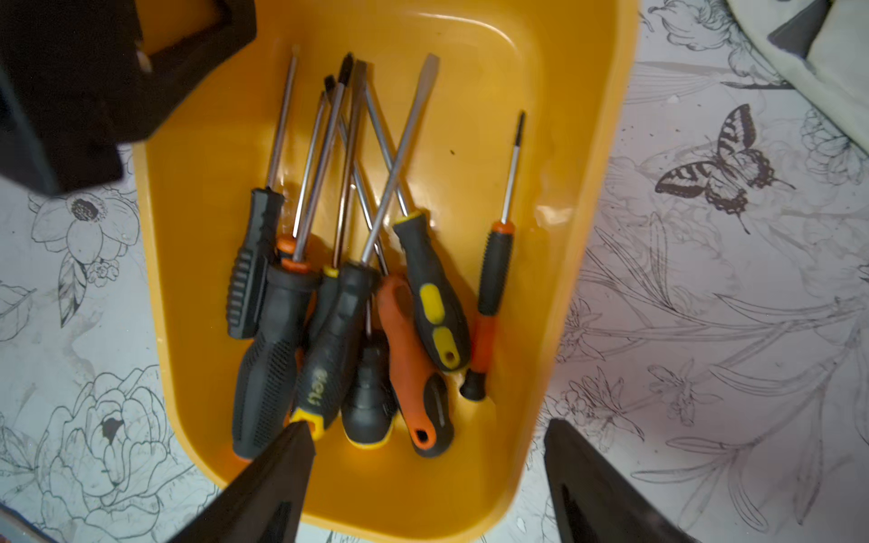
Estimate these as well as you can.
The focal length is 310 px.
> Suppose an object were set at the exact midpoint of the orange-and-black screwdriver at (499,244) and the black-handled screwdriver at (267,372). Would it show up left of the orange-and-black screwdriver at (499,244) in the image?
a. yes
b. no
a
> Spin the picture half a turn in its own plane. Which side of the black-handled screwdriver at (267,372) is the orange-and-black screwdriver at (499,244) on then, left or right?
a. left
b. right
a
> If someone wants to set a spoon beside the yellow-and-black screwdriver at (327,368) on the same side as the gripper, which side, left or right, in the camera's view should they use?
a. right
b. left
a
